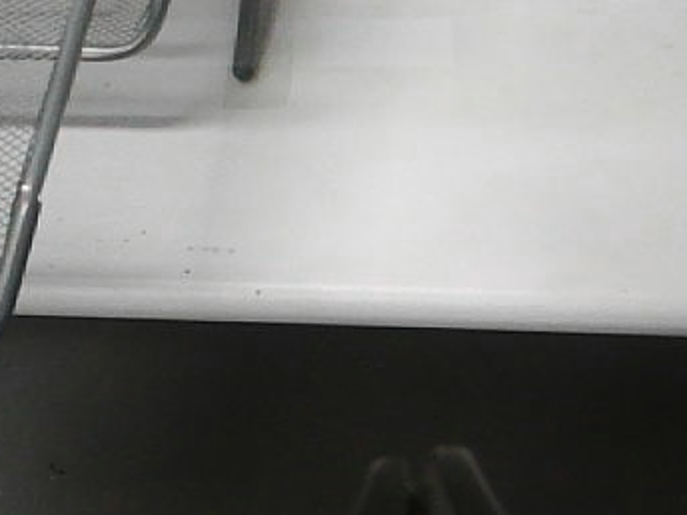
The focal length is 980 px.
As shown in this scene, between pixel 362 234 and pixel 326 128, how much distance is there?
0.06 metres

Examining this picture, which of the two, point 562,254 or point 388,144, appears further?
point 388,144

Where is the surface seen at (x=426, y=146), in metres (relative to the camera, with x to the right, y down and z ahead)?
(0.036, -0.049, 0.429)

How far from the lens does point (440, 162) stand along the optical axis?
16.69 inches

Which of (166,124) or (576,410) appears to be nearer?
(166,124)

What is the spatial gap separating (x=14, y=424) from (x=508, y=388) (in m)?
0.53

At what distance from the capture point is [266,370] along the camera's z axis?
3.351 ft

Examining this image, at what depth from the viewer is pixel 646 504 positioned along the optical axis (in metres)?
0.92

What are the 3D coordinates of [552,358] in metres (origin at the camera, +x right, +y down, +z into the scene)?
(0.209, 0.101, 0.970)

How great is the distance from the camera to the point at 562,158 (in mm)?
417

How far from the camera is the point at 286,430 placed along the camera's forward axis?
1.03 meters

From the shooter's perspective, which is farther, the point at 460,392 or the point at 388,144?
the point at 460,392

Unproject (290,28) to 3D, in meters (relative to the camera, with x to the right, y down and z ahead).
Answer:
(-0.025, -0.109, 0.473)

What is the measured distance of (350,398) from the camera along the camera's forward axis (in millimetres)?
1008

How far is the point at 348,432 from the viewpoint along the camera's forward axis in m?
1.02

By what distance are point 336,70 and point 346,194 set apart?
6.9cm

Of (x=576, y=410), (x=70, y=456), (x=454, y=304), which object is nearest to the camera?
(x=454, y=304)

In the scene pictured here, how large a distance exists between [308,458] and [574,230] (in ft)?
2.20

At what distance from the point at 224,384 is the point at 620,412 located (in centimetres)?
40.9

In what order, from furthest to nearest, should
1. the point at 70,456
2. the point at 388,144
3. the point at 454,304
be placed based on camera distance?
1. the point at 70,456
2. the point at 388,144
3. the point at 454,304

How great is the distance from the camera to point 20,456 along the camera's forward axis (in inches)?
42.44

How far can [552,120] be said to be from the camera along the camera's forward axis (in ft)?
1.40

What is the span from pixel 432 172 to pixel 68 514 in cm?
76.1
